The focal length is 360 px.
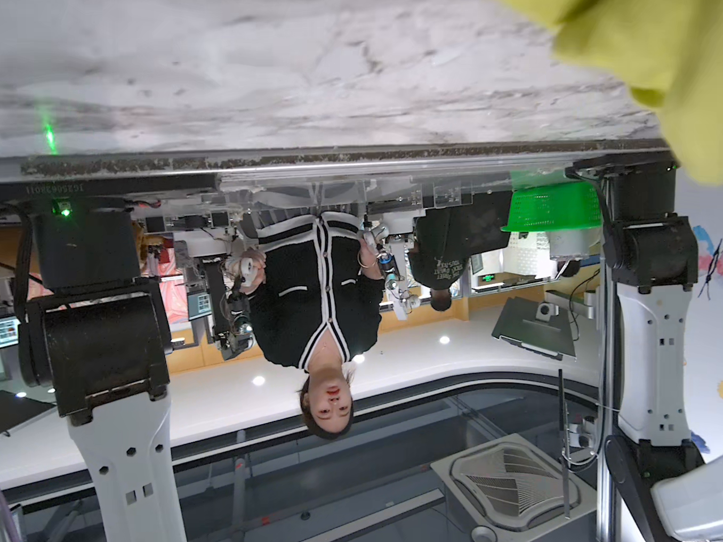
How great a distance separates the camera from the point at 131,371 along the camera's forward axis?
0.300ft

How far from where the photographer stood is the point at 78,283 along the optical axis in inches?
3.59

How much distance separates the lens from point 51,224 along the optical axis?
92mm

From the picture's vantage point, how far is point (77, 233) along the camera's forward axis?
9.4 cm

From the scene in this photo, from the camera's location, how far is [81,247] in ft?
0.307

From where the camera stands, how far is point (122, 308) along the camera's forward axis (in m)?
0.093

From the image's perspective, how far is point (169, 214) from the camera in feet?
0.454

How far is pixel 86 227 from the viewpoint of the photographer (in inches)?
3.75
